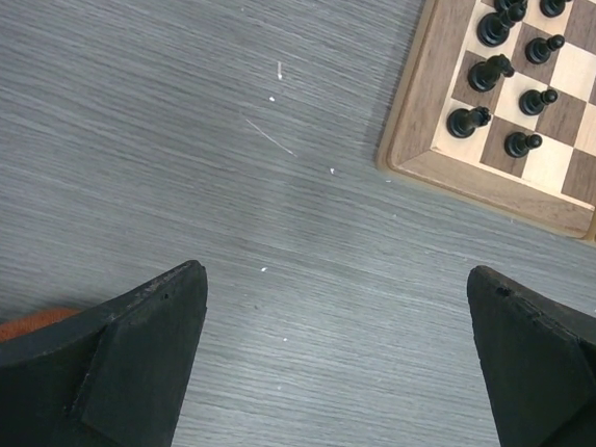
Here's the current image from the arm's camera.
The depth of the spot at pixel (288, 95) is 271 mm.
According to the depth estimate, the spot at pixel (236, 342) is 275 mm from the camera.
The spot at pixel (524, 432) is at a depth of 98 mm.
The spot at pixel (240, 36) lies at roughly 267 mm from the camera.
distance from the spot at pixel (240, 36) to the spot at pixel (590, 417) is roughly 255 mm
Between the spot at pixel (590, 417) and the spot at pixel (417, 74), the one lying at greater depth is the spot at pixel (417, 74).
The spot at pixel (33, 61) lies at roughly 255 mm from the camera.
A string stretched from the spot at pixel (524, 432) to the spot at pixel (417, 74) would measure 208 mm.
